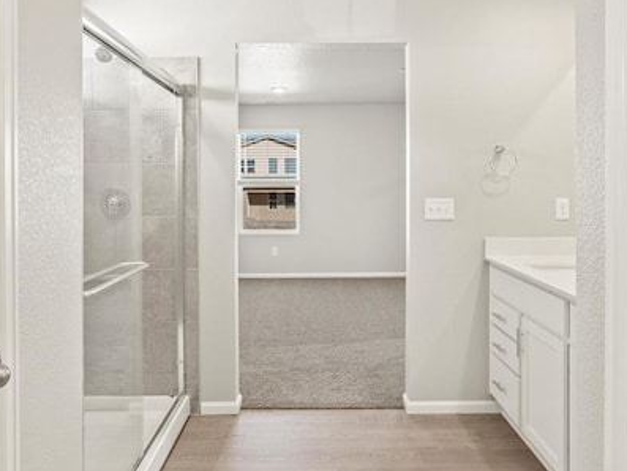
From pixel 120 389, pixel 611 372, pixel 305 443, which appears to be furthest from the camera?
pixel 305 443

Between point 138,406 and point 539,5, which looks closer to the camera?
point 138,406

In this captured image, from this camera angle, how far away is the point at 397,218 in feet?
27.6

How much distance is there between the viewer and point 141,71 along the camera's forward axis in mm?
2678

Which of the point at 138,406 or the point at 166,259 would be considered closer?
the point at 138,406

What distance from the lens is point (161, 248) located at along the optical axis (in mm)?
3046

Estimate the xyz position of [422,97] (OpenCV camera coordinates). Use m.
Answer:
(0.64, -0.81, 3.38)

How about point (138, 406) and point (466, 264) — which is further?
point (466, 264)

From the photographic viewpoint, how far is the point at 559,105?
11.2 feet

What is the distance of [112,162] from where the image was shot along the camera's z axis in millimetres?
2370

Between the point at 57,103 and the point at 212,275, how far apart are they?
2076 mm

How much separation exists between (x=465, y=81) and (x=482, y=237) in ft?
3.04

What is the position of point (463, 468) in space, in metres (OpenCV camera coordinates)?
(0.69, 1.06, 2.74)

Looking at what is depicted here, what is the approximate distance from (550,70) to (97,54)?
254cm

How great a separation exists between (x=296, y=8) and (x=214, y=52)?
1.77ft

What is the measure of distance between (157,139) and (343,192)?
18.3 feet

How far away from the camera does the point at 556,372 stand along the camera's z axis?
2.36 metres

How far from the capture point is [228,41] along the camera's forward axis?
11.0 ft

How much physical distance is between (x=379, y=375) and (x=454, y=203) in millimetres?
1392

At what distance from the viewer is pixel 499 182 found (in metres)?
3.44

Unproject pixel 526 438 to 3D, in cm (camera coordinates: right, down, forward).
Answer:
(98, 92, 273)

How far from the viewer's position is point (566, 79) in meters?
3.39

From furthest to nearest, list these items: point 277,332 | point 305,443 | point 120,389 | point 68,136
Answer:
point 277,332
point 305,443
point 120,389
point 68,136
